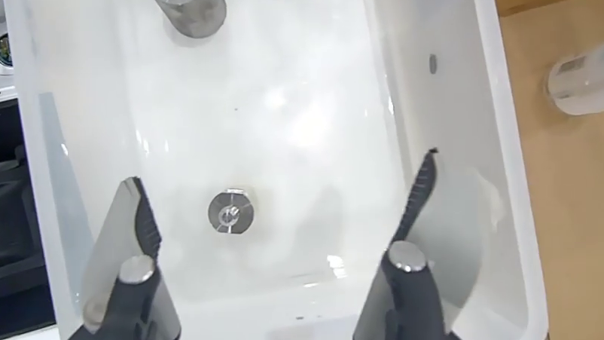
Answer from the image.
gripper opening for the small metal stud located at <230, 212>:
2.5 cm
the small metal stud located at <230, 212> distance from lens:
19.6 cm
